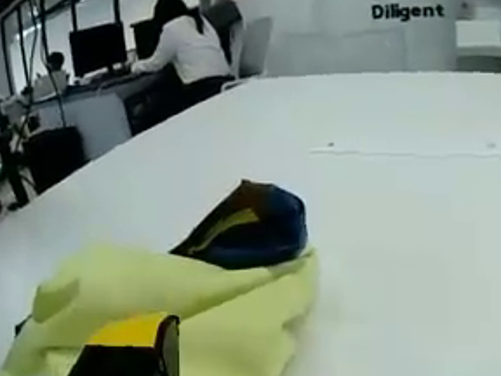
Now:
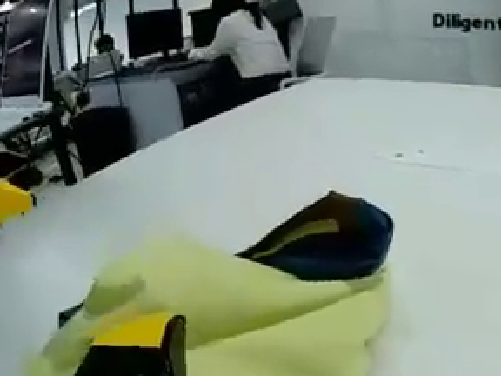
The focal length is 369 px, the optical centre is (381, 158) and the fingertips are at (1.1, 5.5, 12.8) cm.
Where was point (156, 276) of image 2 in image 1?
[90, 277]
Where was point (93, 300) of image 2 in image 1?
[37, 307]
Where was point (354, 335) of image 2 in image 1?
[274, 318]
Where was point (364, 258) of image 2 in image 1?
[283, 243]
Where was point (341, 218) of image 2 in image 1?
[257, 206]
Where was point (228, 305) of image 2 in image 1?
[157, 298]
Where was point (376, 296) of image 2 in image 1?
[299, 280]
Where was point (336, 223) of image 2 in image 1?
[253, 212]
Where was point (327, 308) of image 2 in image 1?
[248, 295]
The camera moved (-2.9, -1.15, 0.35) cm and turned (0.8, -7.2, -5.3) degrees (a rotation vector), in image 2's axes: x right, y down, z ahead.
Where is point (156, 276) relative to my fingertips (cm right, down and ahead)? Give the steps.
Same point in image 1: (90, 277)
Lens distortion: too large to triangulate
Estimated depth ~ 18.5 cm
Right of the camera ~ -13.7 cm
Down from the camera ~ 7.2 cm
From the fingertips = (right, down, depth) - fingertips = (-13.7, 7.2, 18.5) - (1.1, 5.5, 12.8) = (-14.8, 1.7, 5.7) cm
Would closing now pinch that exact spot? no
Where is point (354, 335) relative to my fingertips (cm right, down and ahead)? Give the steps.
Same point in image 1: (274, 318)
Lens distortion: too large to triangulate
Estimated depth ~ 19.4 cm
Right of the camera ~ -1.6 cm
Down from the camera ~ 10.1 cm
From the fingertips = (right, down, depth) - fingertips = (-1.6, 10.1, 19.4) - (1.1, 5.5, 12.8) = (-2.7, 4.6, 6.6) cm
Would closing now pinch that exact spot? no
